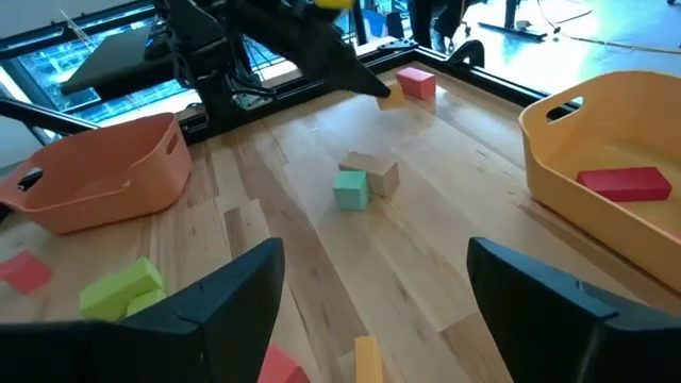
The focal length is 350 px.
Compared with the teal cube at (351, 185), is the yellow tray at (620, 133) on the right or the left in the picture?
right
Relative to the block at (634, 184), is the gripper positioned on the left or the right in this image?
left
